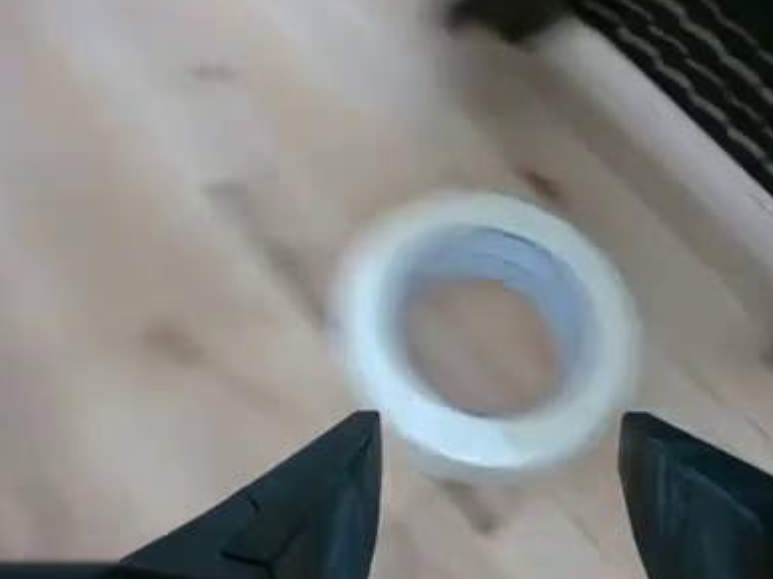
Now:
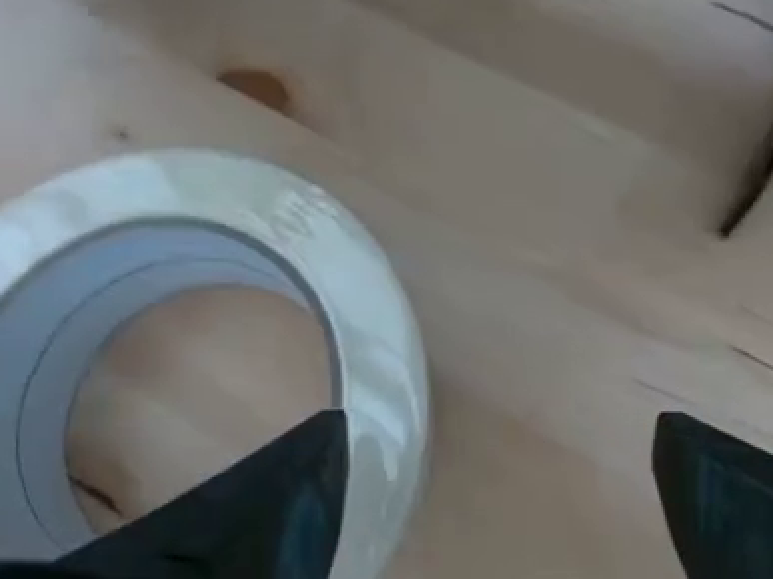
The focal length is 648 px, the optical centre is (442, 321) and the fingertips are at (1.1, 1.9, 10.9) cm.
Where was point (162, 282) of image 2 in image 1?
[481, 267]
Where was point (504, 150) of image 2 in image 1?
[666, 275]
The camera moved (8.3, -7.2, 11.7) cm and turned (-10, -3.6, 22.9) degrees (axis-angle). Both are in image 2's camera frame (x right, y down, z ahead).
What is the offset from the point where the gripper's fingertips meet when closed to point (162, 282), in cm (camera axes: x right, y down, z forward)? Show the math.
Match in image 1: (481, 267)
Lens distortion: small
With the camera's turn undone = (481, 267) rotated by (10, 3.6, -22.9) degrees = (475, 133)
Parallax in x = 475 - 162 = 313 px
Pixels from centre = 475 - 442 = 33 px
Depth = (focal length · move right - pixels from centre · move ahead) / parallax = (648 · 8.3 - 33 · 11.7) / 313 = (5378.4 - 386.1) / 313 = 4992.3 / 313 = 15.9 cm
Right of the camera = (x - centre x) · depth / focal length = (162 - 442) · 15.9 / 648 = -6.9 cm
Down from the camera = (y - centre y) · depth / focal length = (282 - 321) · 15.9 / 648 = -1.0 cm
Offset = (right, down, depth) - fingertips = (-6.9, -1.0, 15.9) - (1.1, 1.9, 10.9) = (-8.0, -2.9, 5.0) cm
Between the fingers? no
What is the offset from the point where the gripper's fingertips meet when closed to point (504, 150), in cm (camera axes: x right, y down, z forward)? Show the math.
Match in image 1: (666, 275)
Lens distortion: small
With the camera's turn undone = (666, 275) rotated by (10, 3.6, -22.9) degrees = (660, 61)
Parallax in x = 660 - 504 = 156 px
Pixels from centre = 660 - 442 = 218 px
Depth = (focal length · move right - pixels from centre · move ahead) / parallax = (648 · 8.3 - 218 · 11.7) / 156 = (5378.4 - 2550.6) / 156 = 2827.8 / 156 = 18.1 cm
Right of the camera = (x - centre x) · depth / focal length = (504 - 442) · 18.1 / 648 = 1.7 cm
Down from the camera = (y - centre y) · depth / focal length = (150 - 321) · 18.1 / 648 = -4.8 cm
Offset = (right, down, depth) - fingertips = (1.7, -4.8, 18.1) - (1.1, 1.9, 10.9) = (0.6, -6.7, 7.2) cm
Between the fingers? no
